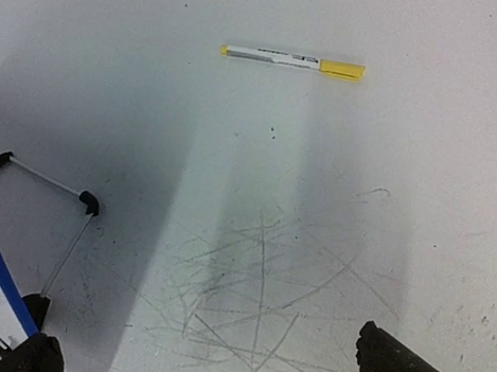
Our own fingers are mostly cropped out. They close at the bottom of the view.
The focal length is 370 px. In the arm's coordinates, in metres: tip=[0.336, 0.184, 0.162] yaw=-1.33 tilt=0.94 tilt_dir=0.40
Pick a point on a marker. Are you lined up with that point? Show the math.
Marker: pixel (335, 69)
Where the gripper would land if it went straight down: (260, 347)
Offset right in the image: about 0.088 m
Offset up in the image: about 0.229 m
Image right, in the arm's axes = (cos(yaw), sin(yaw)) = (cos(-1.33), sin(-1.33)) = (0.238, -0.971)
Image up, in the arm's axes = (-sin(yaw), cos(yaw)) = (0.971, 0.238)
Move = offset right * image right + offset up * image up = 0.088 * (0.238, -0.971) + 0.229 * (0.971, 0.238) = (0.243, -0.031) m
Goal = tip + move = (0.336, 0.184) + (0.243, -0.031) = (0.579, 0.153) m
Distance to move = sqrt(0.243^2 + (-0.031)^2) = 0.245 m
Lined up (within 0.02 m)? 0.245 >= 0.02, so no
